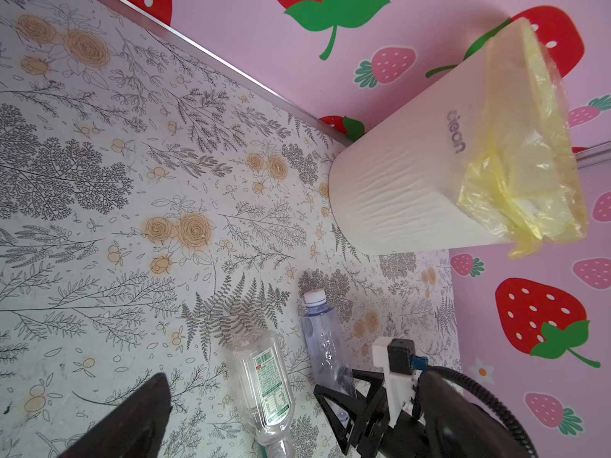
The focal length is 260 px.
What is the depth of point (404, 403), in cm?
31.9
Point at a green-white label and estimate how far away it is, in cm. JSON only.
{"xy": [276, 404], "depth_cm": 29.3}
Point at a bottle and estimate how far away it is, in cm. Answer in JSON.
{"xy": [319, 320], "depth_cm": 38.3}
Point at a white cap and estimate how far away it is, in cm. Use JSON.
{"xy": [314, 298], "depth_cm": 38.9}
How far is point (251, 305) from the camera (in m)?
0.358
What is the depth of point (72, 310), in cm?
24.7
